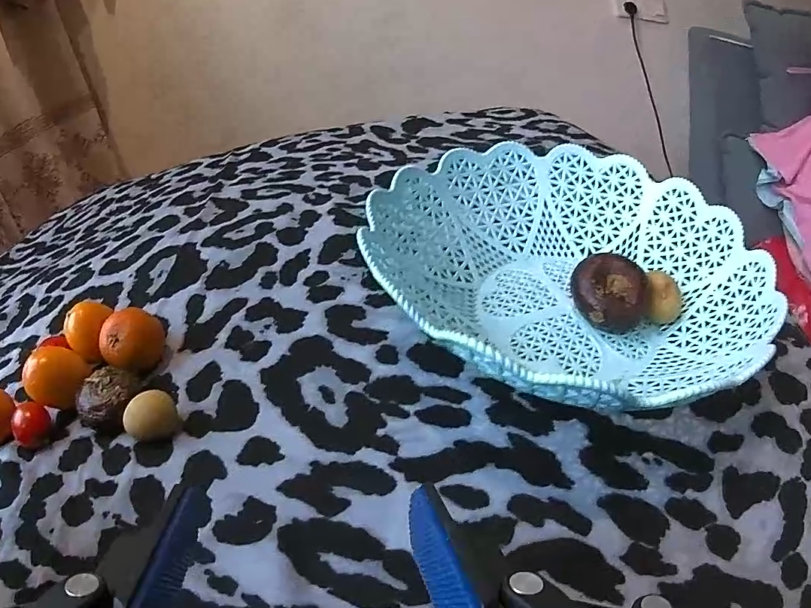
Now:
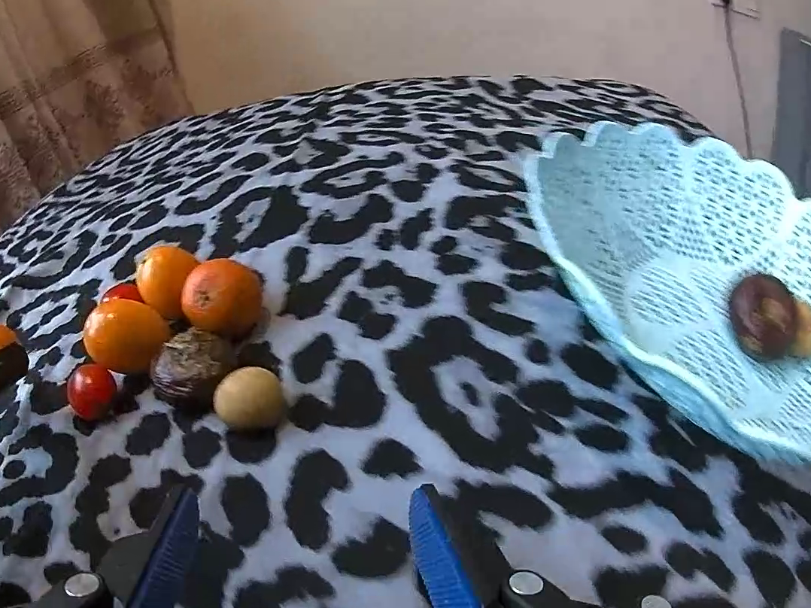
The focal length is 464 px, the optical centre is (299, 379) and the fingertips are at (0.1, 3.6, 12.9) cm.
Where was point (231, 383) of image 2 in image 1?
[133, 403]
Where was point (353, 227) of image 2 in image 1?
[242, 273]
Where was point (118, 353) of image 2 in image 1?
[48, 390]
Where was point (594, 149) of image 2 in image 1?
[442, 175]
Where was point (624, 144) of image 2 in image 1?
[474, 166]
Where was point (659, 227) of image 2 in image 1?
[516, 234]
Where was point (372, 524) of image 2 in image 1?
[243, 502]
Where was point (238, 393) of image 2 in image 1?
[137, 411]
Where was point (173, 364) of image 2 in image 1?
[91, 394]
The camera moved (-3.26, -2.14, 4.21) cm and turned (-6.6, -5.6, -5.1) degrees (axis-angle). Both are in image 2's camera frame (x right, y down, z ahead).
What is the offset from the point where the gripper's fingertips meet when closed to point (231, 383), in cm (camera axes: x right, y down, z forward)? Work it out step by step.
In image 1: (133, 403)
Lens distortion: too large to triangulate
Depth ≈ 18.1 cm
Right of the camera = (x − centre x) × depth / focal length = (231 − 299) × 18.1 / 464 = -2.7 cm
Down from the camera = (y − centre y) × depth / focal length = (383 − 379) × 18.1 / 464 = 0.2 cm
From the fingertips = (right, down, depth) − fingertips = (-2.7, 0.2, 18.1) − (0.1, 3.6, 12.9) = (-2.8, -3.4, 5.2) cm
Between the fingers? no
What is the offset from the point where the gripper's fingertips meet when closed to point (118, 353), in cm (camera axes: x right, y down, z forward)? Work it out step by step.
In image 1: (48, 390)
Lens distortion: noticeable, but triangulation still works here
Corrected for the turn = (48, 390) rotated by (6.6, 5.6, 5.1) degrees = (105, 318)
Shift in y = 318 − 353 = -35 px
Pixels from centre = 318 − 379 = -61 px
Depth = (focal length × move down − pixels from centre × move ahead) / shift = (464 × (-2.14) − (-61) × 4.21) / (-35) = (-992.96 − (-256.81)) / (-35) = -736.15 / (-35) = 21.0 cm
Right of the camera ≈ -8.7 cm
Down from the camera ≈ -1.3 cm
From the fingertips = (right, down, depth) − fingertips = (-8.7, -1.3, 21.0) − (0.1, 3.6, 12.9) = (-8.8, -4.9, 8.1) cm
Between the fingers? no
